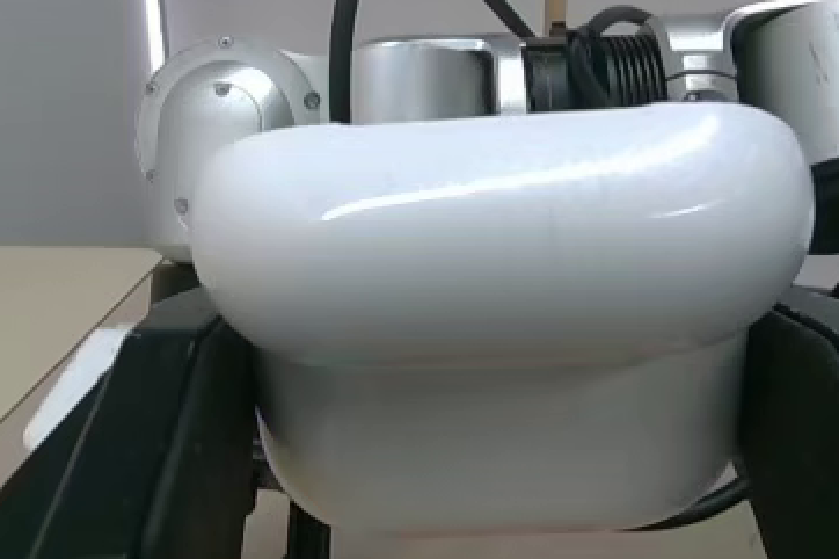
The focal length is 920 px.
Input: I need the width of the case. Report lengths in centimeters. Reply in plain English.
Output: The case has a width of 4.5cm.
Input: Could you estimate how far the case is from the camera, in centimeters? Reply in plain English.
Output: In camera coordinates, the case has a depth of 7.5cm.
